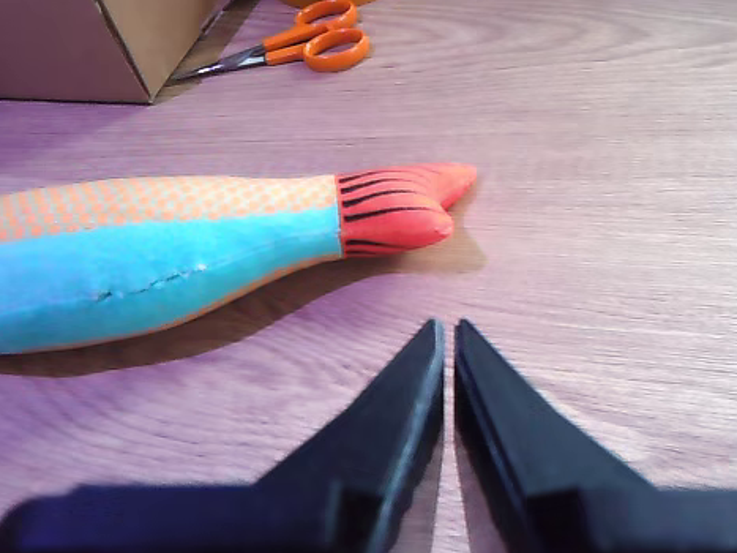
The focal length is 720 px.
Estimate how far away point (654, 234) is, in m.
0.251
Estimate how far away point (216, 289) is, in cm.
22.4
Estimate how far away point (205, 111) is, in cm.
33.4
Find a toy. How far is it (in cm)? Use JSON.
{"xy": [87, 263], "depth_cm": 21.2}
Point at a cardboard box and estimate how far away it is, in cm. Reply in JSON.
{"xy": [59, 37], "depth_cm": 32.1}
